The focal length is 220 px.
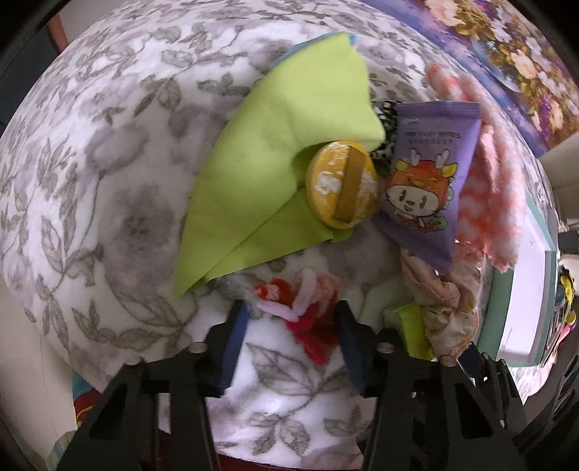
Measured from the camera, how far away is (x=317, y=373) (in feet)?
0.395

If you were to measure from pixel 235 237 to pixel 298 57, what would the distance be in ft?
0.321

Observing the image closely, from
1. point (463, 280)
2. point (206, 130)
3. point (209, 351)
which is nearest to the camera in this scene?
point (209, 351)

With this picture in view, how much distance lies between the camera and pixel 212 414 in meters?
0.106

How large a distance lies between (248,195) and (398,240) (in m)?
0.090

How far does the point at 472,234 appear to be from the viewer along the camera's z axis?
0.332 ft

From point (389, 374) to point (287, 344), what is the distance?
0.069m

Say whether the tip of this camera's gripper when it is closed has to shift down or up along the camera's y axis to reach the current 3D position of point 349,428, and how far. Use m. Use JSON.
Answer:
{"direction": "down", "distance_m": 0.095}

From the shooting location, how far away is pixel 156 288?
0.111 metres

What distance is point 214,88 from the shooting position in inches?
5.06

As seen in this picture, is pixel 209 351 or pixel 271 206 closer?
pixel 209 351

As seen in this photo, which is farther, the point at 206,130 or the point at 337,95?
the point at 206,130

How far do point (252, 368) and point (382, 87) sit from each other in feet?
0.836

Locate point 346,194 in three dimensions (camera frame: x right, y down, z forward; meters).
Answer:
(0.030, -0.028, 0.110)

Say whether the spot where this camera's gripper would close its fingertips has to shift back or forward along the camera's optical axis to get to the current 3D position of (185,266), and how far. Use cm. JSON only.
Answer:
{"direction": "back", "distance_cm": 2.3}

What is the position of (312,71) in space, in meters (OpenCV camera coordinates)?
(0.011, -0.083, 0.079)

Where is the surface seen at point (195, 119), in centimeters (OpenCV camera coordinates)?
(-6.4, -8.9, 12.4)

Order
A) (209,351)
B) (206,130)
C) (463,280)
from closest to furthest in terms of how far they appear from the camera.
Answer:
(209,351) → (463,280) → (206,130)

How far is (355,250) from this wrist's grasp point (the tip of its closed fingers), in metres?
0.054

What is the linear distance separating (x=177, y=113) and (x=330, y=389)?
21.4 centimetres

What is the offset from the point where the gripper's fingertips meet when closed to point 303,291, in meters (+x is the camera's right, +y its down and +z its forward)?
(0.009, -0.012, -0.012)

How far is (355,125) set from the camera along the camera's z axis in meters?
0.095

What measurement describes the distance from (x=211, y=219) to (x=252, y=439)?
143mm

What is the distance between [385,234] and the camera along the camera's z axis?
13.8 centimetres

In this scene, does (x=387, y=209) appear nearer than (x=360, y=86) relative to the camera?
No

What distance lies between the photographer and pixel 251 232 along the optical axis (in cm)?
11.8

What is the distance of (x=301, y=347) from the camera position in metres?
0.121
